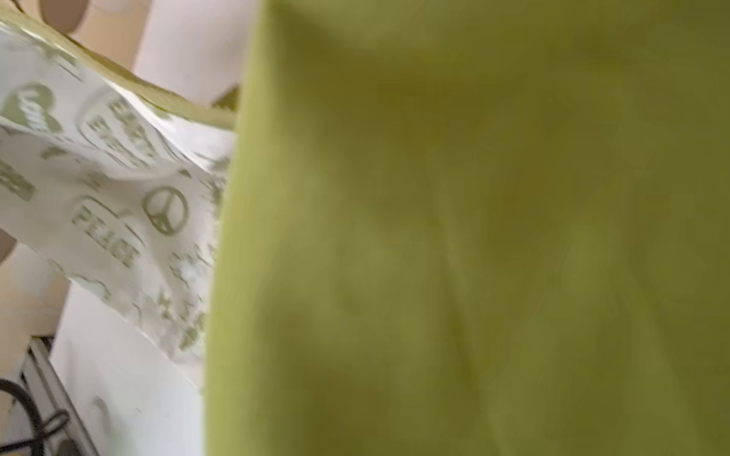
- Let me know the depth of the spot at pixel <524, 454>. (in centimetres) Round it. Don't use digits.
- Sixteen centimetres.
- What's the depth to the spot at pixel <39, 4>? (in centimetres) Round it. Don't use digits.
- Fifty-five centimetres.
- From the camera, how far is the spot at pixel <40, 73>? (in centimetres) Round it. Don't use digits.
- Nineteen centimetres.
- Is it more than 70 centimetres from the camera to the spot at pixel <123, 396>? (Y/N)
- N.
